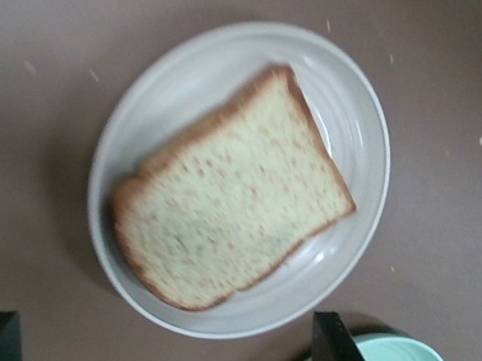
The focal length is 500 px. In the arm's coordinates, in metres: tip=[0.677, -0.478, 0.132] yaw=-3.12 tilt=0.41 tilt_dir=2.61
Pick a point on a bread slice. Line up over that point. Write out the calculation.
Bread slice: pixel (211, 214)
Going straight down, the gripper lands at: (104, 188)
Error right in the picture ≈ 0.059 m
Error up in the picture ≈ -0.023 m
Picture right, in the arm's axes = (cos(yaw), sin(yaw)) = (cos(-3.12), sin(-3.12)) = (-1.000, -0.022)
Picture up, in the arm's axes = (-sin(yaw), cos(yaw)) = (0.022, -1.000)
Move = error right × picture right + error up × picture up = 0.059 × (-1.000, -0.022) + (-0.023) × (0.022, -1.000) = (-0.060, 0.022) m
Goal = tip + move = (0.677, -0.478) + (-0.060, 0.022) = (0.617, -0.456) m
Length of the move = √((-0.060)² + 0.022²) = 0.064 m
Lined up before the move (within 0.02 m)? 0.064 ≥ 0.02, so no
